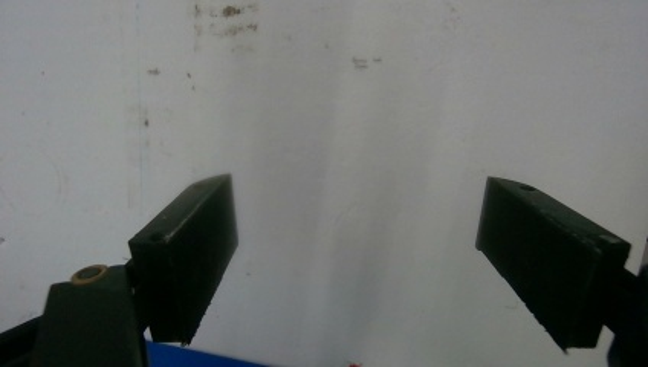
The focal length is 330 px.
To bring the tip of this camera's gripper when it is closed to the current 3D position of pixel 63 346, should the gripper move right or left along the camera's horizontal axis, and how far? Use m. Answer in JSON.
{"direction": "left", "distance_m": 0.049}

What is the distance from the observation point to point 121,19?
0.201 meters

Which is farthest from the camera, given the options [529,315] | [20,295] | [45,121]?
[20,295]

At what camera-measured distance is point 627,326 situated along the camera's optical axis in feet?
0.205

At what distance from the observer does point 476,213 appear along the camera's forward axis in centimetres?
18.8

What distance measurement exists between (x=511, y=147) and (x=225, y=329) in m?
0.210

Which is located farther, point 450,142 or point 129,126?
point 129,126

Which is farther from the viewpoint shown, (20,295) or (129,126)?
(20,295)

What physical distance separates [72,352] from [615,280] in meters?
0.095

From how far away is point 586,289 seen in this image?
0.065 m

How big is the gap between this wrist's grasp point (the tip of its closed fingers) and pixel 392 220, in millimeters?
89

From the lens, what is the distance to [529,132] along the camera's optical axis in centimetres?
17.8

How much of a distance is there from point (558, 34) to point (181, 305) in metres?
0.208

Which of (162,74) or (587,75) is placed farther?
(162,74)

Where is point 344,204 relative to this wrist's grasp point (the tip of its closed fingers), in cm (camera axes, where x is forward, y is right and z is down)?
(8.5, 0.3, 0.5)

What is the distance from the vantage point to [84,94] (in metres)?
0.212

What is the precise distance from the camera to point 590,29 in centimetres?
16.7

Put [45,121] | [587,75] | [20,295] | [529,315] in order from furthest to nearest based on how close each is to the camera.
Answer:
[20,295] → [45,121] → [529,315] → [587,75]

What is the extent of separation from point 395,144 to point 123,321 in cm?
16.0

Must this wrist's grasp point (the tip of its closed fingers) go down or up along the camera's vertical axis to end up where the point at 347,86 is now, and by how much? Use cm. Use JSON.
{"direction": "up", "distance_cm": 6.3}

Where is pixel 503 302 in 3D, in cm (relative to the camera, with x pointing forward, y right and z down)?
(19.4, 10.5, 6.9)

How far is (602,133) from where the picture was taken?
17.3 centimetres

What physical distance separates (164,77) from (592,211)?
259 mm

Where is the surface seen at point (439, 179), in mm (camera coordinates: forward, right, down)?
(188, 65, -2)

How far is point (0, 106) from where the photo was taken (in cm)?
22.2

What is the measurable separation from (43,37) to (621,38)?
0.332 m

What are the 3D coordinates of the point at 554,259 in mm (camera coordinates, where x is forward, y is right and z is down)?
(74, 51, 17)
